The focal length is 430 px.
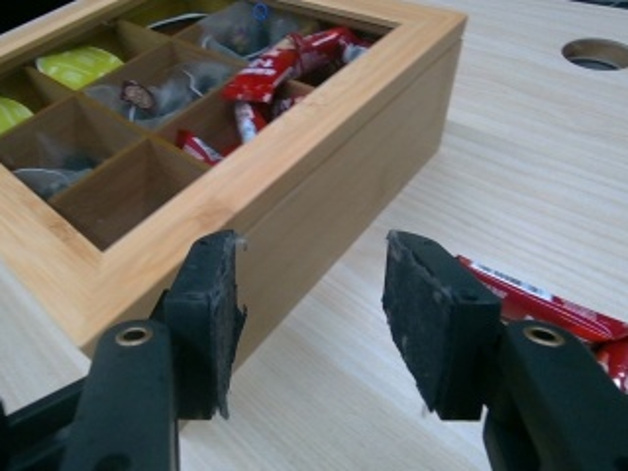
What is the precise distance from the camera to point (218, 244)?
0.090 metres

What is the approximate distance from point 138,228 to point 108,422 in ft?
0.324

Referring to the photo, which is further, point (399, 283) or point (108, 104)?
point (108, 104)

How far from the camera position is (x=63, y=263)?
5.09 inches

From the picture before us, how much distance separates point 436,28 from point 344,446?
20.2 cm

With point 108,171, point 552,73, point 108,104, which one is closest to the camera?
point 108,171

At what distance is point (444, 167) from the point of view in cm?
27.7

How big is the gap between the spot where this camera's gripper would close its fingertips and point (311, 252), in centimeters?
8.9

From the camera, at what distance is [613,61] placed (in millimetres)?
359

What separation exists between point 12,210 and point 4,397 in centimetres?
10.5

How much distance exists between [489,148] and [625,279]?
10.9 centimetres

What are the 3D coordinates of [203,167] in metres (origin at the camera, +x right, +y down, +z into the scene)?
(-0.047, -0.029, 0.176)

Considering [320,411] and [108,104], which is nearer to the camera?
[320,411]

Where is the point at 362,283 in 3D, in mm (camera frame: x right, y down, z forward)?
(24, 25, 224)

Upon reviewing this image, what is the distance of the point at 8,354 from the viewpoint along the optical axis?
20.5 centimetres

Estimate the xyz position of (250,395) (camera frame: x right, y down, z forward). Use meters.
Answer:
(-0.029, 0.071, 0.188)

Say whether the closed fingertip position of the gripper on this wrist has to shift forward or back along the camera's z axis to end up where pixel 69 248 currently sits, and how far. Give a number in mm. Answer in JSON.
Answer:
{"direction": "forward", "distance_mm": 21}

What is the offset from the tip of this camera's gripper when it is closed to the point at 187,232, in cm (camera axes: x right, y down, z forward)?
(-3.9, -0.7, 2.3)

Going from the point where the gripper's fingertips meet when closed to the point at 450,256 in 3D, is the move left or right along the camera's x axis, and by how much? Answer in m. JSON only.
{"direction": "right", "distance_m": 0.029}

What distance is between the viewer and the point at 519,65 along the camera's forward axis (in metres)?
0.347

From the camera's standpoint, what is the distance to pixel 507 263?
22.8 cm

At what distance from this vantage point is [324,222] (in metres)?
0.198

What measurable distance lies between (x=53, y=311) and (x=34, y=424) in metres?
0.069

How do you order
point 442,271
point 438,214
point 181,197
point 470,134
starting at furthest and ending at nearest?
point 470,134, point 438,214, point 181,197, point 442,271

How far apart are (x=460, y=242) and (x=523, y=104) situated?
0.457 feet

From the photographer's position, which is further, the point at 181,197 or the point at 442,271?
the point at 181,197

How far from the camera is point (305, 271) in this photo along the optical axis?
0.206m
